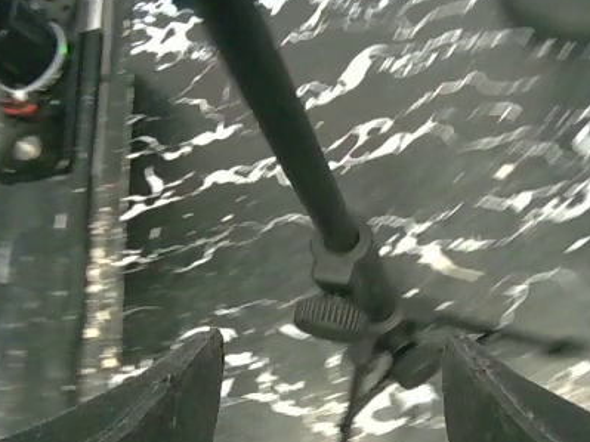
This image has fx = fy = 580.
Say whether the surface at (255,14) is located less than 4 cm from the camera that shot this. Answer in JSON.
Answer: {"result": false}
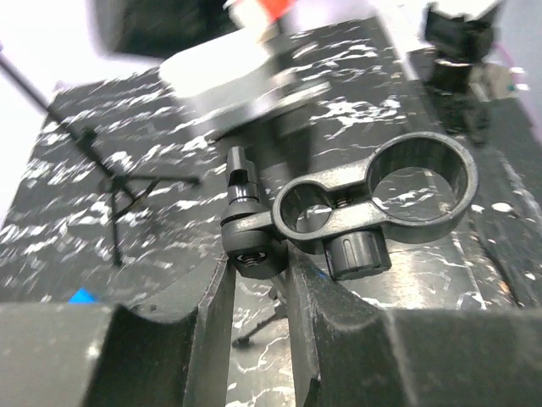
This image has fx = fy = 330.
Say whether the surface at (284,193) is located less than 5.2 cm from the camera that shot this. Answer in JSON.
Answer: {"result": false}
